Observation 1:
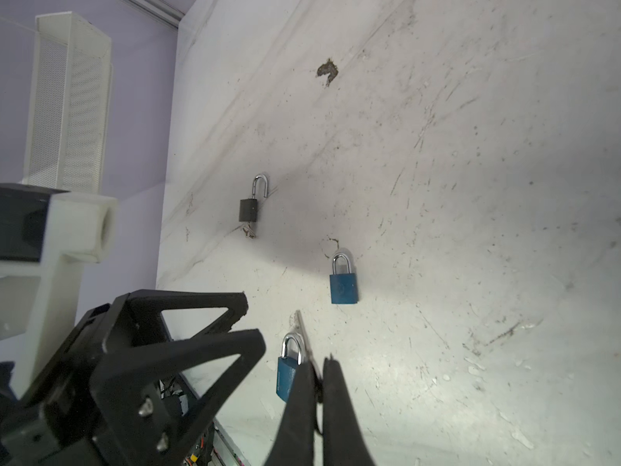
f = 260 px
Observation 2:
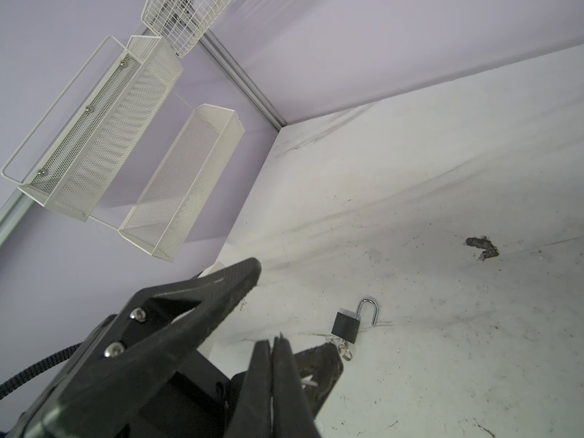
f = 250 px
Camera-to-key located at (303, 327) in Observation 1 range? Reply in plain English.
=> It's about 27.5 cm away.
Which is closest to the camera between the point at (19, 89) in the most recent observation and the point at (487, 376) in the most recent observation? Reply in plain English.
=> The point at (487, 376) in the most recent observation, by the look of it.
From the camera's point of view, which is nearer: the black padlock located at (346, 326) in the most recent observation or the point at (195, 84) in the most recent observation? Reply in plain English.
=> Pretty sure it's the black padlock located at (346, 326) in the most recent observation.
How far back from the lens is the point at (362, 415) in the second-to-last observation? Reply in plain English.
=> Depth: 22.0 cm.
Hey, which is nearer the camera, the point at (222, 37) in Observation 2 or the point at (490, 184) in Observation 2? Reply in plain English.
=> Closer: the point at (490, 184) in Observation 2
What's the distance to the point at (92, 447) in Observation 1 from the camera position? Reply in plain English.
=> Roughly 11.7 cm from the viewpoint.
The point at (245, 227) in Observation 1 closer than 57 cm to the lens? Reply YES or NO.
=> YES
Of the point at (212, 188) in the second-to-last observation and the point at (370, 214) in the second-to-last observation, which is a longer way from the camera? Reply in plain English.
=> It's the point at (212, 188) in the second-to-last observation.
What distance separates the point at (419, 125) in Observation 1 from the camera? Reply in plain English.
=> 19.5 cm from the camera.
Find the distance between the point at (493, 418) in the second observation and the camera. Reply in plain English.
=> 23.8 cm or so.
